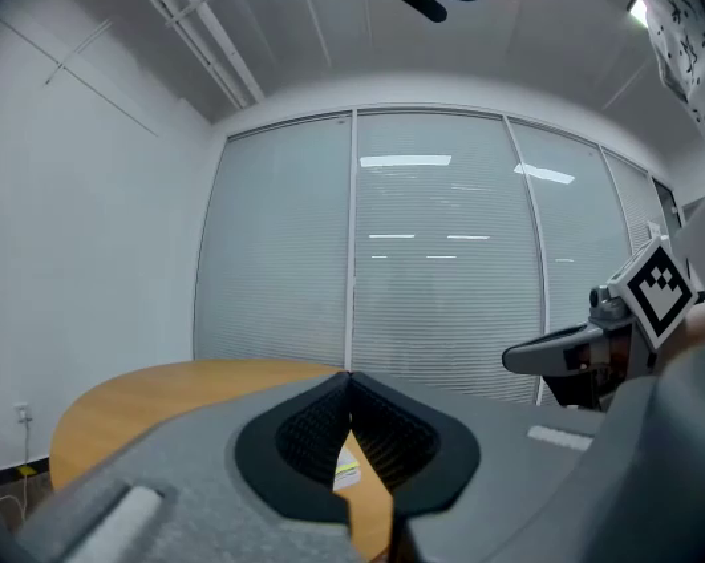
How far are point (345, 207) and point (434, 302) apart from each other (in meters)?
0.724

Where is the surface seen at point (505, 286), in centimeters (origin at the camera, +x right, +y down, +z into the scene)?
(83.3, 2.9, 94.0)

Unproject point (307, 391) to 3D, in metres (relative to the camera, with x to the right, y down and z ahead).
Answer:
(-0.021, 0.051, 0.085)

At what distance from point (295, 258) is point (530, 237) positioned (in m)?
1.405

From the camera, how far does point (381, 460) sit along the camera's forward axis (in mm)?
80

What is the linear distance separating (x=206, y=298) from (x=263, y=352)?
57.2 cm

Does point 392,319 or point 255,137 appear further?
point 255,137

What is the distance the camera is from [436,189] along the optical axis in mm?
1059

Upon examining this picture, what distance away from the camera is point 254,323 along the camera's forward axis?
111.2 cm

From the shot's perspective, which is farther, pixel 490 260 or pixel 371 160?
pixel 371 160

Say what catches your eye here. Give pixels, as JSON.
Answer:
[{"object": "book", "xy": [347, 470]}]

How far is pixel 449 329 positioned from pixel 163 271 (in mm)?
1791

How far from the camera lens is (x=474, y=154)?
104.8 centimetres

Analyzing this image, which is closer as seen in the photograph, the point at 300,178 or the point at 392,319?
the point at 392,319

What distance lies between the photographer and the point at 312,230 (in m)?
1.133

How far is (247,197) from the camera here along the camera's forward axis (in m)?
1.235

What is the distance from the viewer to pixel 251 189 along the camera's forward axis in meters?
1.240

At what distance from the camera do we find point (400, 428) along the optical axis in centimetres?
7.1
